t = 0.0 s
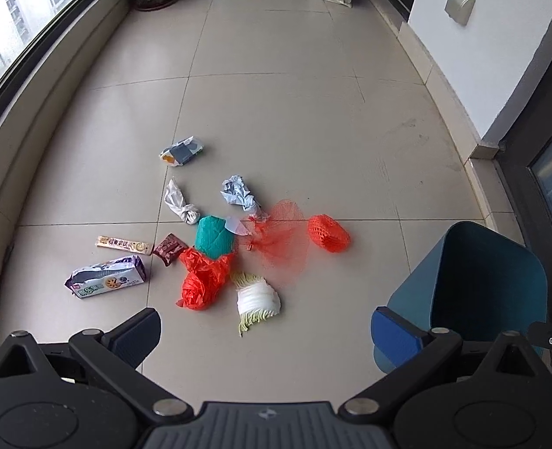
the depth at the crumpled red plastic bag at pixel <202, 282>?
About 0.641m.

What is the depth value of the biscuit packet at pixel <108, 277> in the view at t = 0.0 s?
Maybe 0.631m.

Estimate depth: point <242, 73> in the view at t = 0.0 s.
About 1.060m.

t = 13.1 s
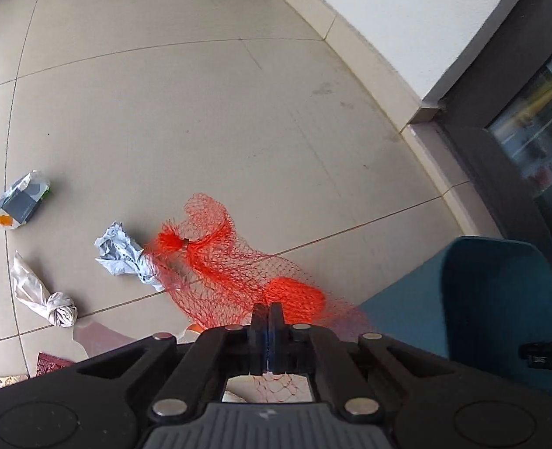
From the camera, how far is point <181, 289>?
Approximately 0.440m.

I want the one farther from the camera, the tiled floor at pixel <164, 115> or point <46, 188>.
The more distant is the tiled floor at pixel <164, 115>.

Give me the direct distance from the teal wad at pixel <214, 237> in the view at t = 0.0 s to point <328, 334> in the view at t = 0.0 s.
It comes to 0.305m.

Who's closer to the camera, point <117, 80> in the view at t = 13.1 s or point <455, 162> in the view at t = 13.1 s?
It's point <117, 80> in the view at t = 13.1 s.

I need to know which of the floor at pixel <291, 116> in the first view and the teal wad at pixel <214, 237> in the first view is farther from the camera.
The floor is deeper.

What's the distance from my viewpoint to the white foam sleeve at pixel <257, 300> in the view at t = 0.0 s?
0.648m from the camera.

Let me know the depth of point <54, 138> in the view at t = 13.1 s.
Estimated at 0.502m.

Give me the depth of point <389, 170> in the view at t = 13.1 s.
About 0.692m.

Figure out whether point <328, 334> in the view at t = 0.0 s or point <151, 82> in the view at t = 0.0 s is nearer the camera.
Point <328, 334> in the view at t = 0.0 s sits closer.

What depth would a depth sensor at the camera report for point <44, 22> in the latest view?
Estimated at 0.660m.

